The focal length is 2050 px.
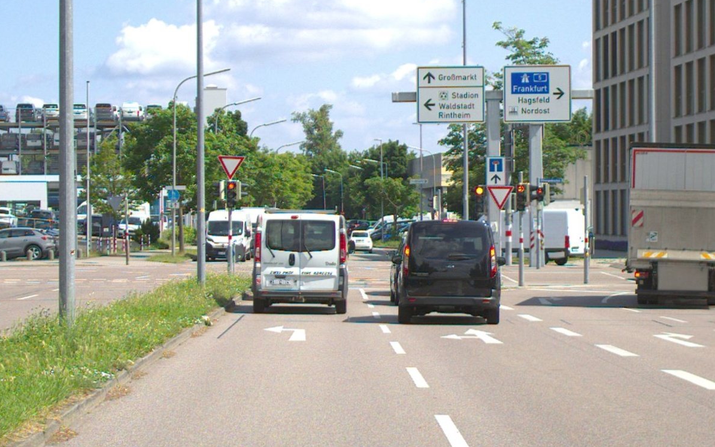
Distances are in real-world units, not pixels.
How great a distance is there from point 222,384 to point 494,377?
3.24m

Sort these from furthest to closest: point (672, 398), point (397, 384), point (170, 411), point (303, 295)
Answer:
point (303, 295), point (397, 384), point (672, 398), point (170, 411)

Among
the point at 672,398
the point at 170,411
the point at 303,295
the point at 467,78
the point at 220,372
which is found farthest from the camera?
the point at 467,78

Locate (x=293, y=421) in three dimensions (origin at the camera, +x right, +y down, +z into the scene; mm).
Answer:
(-523, 1594, 16591)

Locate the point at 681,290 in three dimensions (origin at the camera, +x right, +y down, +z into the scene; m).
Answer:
(7.44, 1.52, 47.29)

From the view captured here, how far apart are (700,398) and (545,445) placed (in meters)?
4.55

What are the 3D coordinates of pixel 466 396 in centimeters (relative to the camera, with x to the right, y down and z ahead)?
(102, 160, 1907)

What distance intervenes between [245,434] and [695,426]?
3.63m

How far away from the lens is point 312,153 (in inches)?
2466

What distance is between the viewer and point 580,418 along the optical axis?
672 inches

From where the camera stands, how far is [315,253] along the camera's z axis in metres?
39.7

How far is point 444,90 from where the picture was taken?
6334cm

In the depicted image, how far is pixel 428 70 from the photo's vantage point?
207 ft

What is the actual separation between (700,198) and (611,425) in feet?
102

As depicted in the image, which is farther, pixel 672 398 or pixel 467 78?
pixel 467 78

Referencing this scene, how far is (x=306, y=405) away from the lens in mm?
18119

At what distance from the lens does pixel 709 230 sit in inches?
1848

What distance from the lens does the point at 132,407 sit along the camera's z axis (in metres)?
17.9

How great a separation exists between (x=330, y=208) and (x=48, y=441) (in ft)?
85.4

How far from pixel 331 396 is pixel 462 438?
3.68 metres

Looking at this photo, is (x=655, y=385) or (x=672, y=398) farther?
(x=655, y=385)

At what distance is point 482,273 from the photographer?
3595 cm

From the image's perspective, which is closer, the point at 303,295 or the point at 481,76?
the point at 303,295
